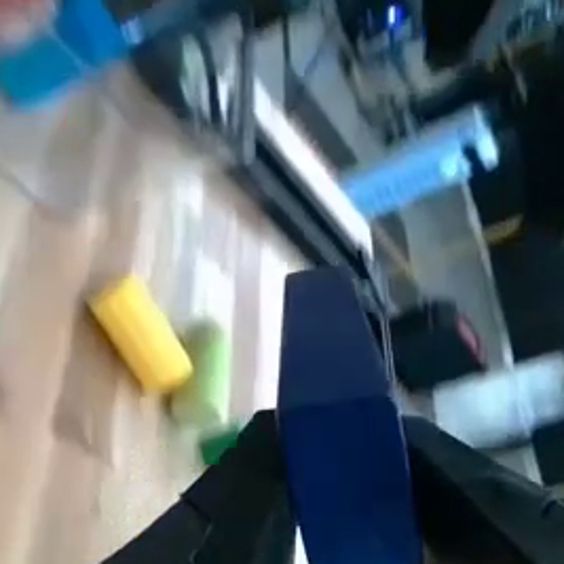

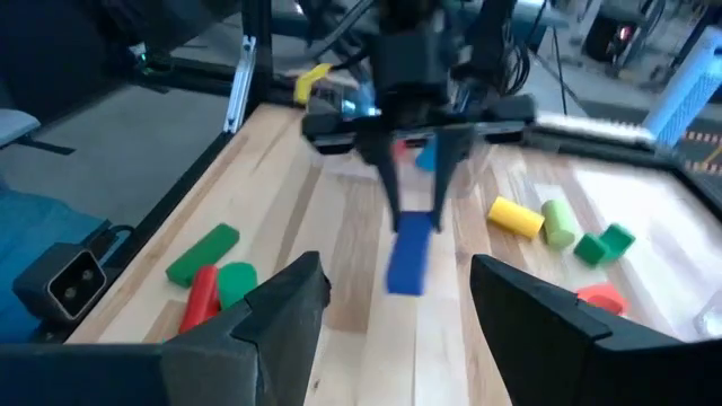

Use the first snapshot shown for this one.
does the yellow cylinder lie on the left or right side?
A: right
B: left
B
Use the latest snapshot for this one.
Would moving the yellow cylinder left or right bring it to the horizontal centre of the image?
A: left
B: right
A
